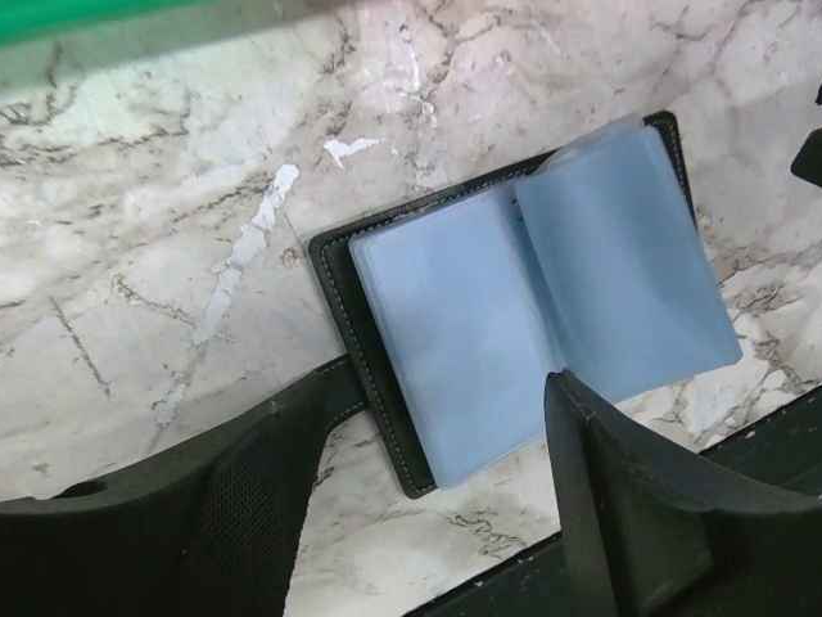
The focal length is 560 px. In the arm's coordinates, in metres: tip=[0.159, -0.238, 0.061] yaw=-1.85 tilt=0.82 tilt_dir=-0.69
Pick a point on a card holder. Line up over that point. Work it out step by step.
Card holder: at (330, 256)
Where the gripper would land: (387, 353)
Gap right in the image ≈ -0.018 m
Gap up in the image ≈ 0.032 m
Image right, in the arm's axes = (cos(yaw), sin(yaw)) = (cos(-1.85), sin(-1.85)) = (-0.276, -0.961)
Image up, in the arm's axes = (-sin(yaw), cos(yaw)) = (0.961, -0.276)
Move = gap right * image right + gap up * image up = -0.018 * (-0.276, -0.961) + 0.032 * (0.961, -0.276) = (0.036, 0.008) m
New position = tip + move = (0.159, -0.238) + (0.036, 0.008) = (0.195, -0.230) m
Distance to move = sqrt(0.036^2 + 0.008^2) = 0.037 m
Lined up already (within 0.02 m)? 0.037 >= 0.02, so no
